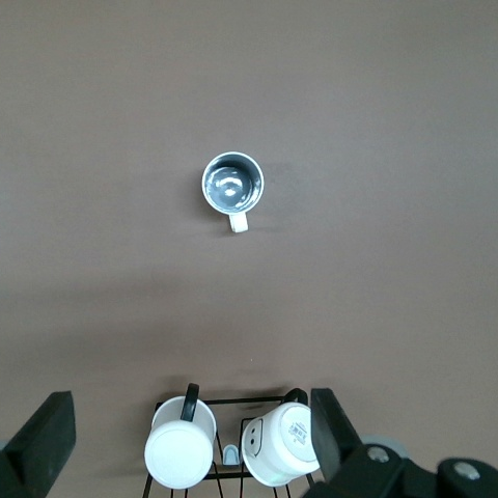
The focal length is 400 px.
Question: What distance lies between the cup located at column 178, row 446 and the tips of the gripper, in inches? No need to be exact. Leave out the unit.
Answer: 15

